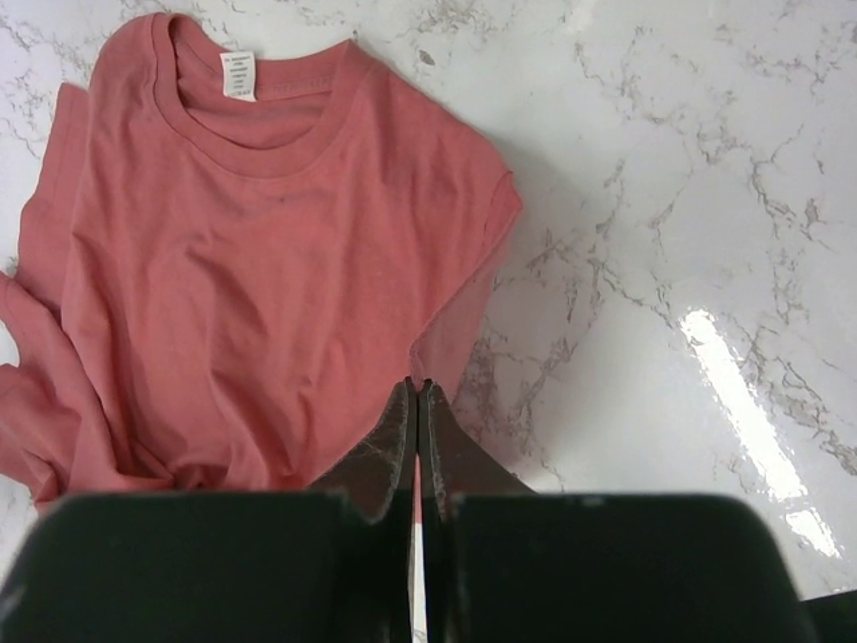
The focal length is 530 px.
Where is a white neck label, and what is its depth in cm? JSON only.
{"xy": [239, 75], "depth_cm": 37.8}
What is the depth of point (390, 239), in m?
0.335
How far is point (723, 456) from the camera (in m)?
0.267
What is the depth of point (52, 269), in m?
0.467
